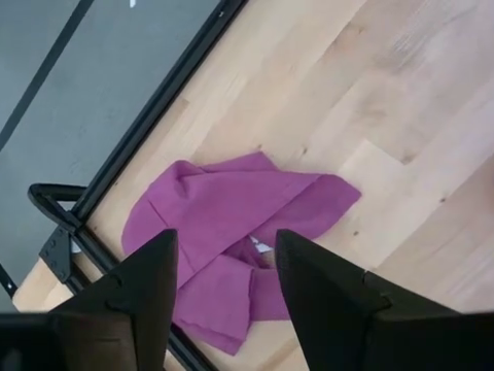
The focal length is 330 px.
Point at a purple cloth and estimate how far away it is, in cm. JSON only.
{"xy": [226, 201], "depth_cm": 36.6}
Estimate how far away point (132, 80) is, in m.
1.425
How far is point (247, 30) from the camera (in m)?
0.394
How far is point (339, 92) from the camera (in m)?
0.357
